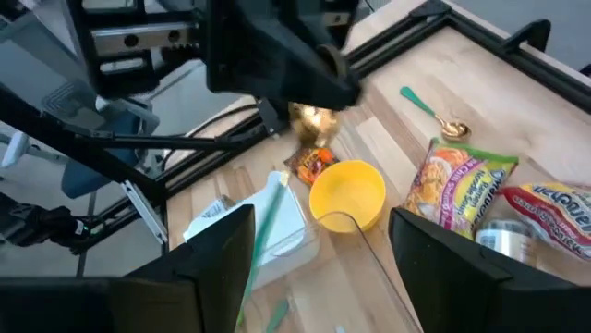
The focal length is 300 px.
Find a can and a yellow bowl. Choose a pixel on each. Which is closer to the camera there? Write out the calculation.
Can: at (503, 235), depth ≈ 33.2 cm
Yellow bowl: at (347, 191), depth ≈ 49.1 cm
Compare the depths: 33.2 < 49.1
Closer to the camera: can
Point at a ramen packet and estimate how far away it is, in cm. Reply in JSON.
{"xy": [463, 174], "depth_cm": 40.0}
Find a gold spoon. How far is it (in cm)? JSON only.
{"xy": [456, 132], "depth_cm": 46.5}
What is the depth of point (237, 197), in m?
0.61
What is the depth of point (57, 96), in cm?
163.9
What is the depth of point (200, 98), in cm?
241.9
